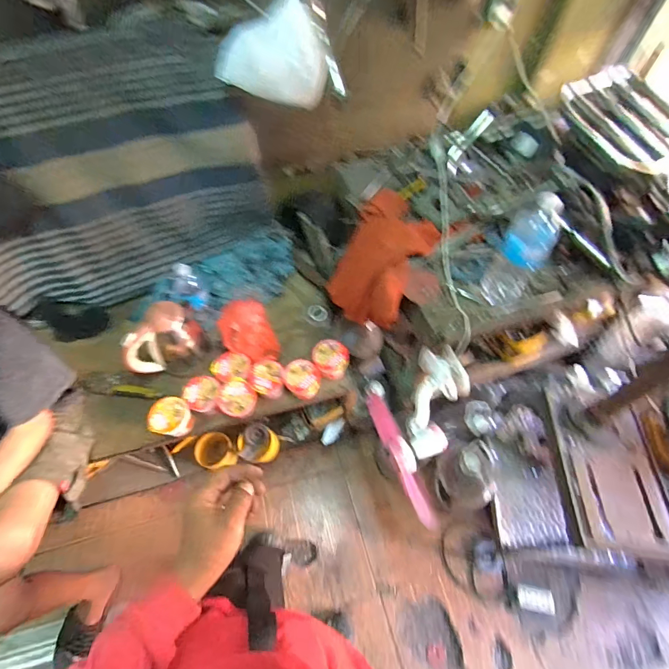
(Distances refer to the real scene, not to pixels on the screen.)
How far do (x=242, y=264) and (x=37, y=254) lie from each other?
0.530m

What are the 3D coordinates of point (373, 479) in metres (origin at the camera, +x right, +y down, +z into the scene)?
(0.138, 0.512, 1.321)

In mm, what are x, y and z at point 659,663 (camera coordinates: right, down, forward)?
(887, 900, 1019)

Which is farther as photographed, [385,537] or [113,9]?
[385,537]

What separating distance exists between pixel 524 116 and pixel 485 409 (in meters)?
0.844

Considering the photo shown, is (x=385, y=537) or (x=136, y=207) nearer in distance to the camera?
(x=136, y=207)

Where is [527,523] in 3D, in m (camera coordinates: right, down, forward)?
(0.537, 0.527, 1.038)

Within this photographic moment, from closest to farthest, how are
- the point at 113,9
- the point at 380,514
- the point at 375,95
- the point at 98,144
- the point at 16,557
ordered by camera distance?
1. the point at 16,557
2. the point at 113,9
3. the point at 98,144
4. the point at 375,95
5. the point at 380,514

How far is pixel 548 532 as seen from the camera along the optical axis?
3.339 ft

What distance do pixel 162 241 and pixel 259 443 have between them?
0.681m

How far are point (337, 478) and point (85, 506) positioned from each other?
0.820 meters

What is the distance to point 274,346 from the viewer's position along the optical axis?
107.6 cm

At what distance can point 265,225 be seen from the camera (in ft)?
3.851

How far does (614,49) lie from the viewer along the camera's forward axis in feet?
3.358

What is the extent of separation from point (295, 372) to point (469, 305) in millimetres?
460

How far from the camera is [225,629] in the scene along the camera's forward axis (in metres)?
0.422

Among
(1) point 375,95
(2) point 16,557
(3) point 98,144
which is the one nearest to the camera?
(2) point 16,557

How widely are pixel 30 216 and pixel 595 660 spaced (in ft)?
6.243

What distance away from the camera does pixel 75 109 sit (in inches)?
31.55

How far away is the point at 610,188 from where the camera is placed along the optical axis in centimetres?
83.3

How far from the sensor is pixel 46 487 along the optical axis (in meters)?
0.703

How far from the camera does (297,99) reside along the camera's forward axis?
859 mm

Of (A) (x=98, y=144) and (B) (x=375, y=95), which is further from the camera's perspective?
(B) (x=375, y=95)
